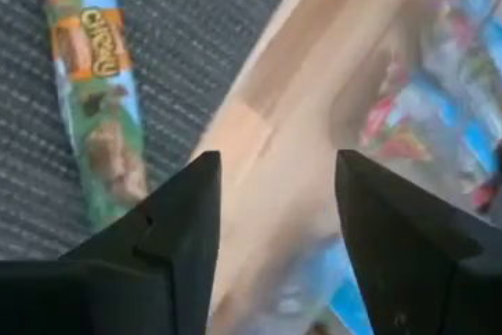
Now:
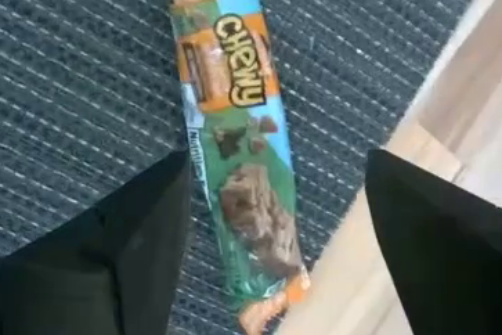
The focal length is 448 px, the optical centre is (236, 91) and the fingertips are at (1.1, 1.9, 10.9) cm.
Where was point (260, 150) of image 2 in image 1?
[115, 109]
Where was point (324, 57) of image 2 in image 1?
[167, 45]
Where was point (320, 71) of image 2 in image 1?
[164, 56]
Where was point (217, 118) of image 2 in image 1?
[82, 85]
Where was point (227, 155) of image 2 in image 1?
[91, 114]
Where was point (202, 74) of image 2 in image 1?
[70, 50]
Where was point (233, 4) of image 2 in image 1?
[95, 1]
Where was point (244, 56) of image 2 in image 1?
[103, 39]
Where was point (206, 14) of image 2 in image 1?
[74, 6]
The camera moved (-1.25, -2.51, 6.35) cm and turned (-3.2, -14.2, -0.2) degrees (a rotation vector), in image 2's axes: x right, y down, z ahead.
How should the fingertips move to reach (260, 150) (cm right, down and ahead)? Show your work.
In image 1: (115, 109)
Lens distortion: small
With the camera's turn undone = (115, 109) rotated by (3.2, 14.2, 0.2) degrees = (229, 83)
Disparity in y = 83 - 150 = -67 px
Pixels from centre = 83 - 91 = -8 px
Depth = (focal length * move down - pixels from centre * move ahead) / disparity = (448 * (-2.51) - (-8) * 6.35) / (-67) = (-1124.48 - (-50.8)) / (-67) = -1073.68 / (-67) = 16.0 cm
Right of the camera = (x - centre x) * depth / focal length = (260 - 236) * 16.0 / 448 = 0.9 cm
Down from the camera = (y - centre y) * depth / focal length = (150 - 91) * 16.0 / 448 = 2.1 cm
From the fingertips = (right, down, depth) - fingertips = (0.9, 2.1, 16.0) - (1.1, 1.9, 10.9) = (-0.2, 0.2, 5.1) cm
Would the fingertips close on that exact spot? no
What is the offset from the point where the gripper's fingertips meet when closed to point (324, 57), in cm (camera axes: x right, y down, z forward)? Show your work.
In image 1: (167, 45)
Lens distortion: small
With the camera's turn undone = (167, 45) rotated by (3.2, 14.2, 0.2) degrees = (279, 20)
Disparity in x = 279 - 324 = -45 px
Pixels from centre = 279 - 236 = 43 px
Depth = (focal length * move right - pixels from centre * move ahead) / disparity = (448 * (-1.25) - 43 * 6.35) / (-45) = (-560 - 273.05) / (-45) = -833.05 / (-45) = 18.5 cm
Right of the camera = (x - centre x) * depth / focal length = (324 - 236) * 18.5 / 448 = 3.6 cm
Down from the camera = (y - centre y) * depth / focal length = (57 - 91) * 18.5 / 448 = -1.4 cm
From the fingertips = (right, down, depth) - fingertips = (3.6, -1.4, 18.5) - (1.1, 1.9, 10.9) = (2.5, -3.3, 7.6) cm
Would the fingertips close on that exact spot? no
